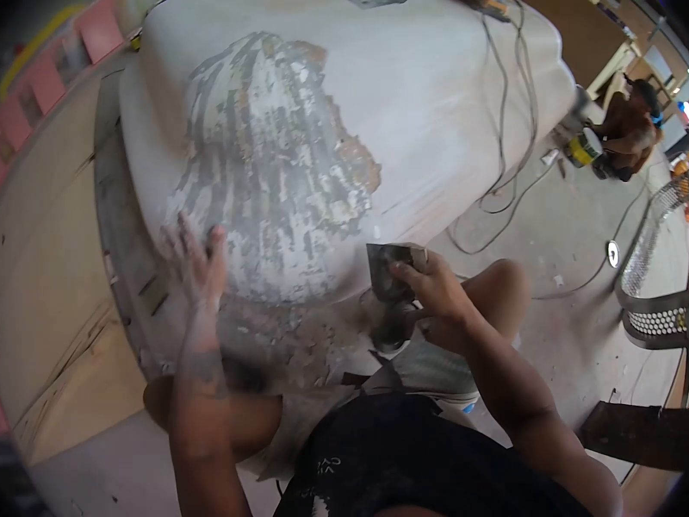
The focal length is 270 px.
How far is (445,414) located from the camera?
1.115ft

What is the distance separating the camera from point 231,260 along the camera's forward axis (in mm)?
412

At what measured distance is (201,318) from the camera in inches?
13.30

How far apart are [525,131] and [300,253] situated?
2.294ft

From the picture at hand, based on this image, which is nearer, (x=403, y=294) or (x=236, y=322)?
(x=403, y=294)

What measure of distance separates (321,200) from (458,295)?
0.252m

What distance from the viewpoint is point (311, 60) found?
0.981 ft

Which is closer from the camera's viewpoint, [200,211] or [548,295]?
[200,211]

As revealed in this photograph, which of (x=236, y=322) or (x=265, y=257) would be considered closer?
(x=265, y=257)

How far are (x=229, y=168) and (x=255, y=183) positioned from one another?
5.2 cm

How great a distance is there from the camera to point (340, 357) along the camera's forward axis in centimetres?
76.7

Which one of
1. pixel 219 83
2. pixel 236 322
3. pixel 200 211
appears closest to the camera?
pixel 219 83

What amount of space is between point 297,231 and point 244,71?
26.4cm

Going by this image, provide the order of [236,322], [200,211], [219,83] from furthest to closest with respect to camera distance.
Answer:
[236,322], [200,211], [219,83]

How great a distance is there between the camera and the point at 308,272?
0.433 metres

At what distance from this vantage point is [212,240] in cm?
38.6

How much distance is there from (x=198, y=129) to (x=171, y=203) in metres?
0.164

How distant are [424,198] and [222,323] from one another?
66.7cm

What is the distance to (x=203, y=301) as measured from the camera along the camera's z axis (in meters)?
0.353

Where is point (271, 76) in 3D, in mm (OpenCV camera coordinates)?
(-99, -250, 291)

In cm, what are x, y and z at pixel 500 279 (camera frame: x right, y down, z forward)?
(26.8, 3.7, 39.8)

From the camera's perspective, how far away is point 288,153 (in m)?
0.371

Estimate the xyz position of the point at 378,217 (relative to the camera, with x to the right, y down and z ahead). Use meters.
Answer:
(0.058, -0.069, 0.442)
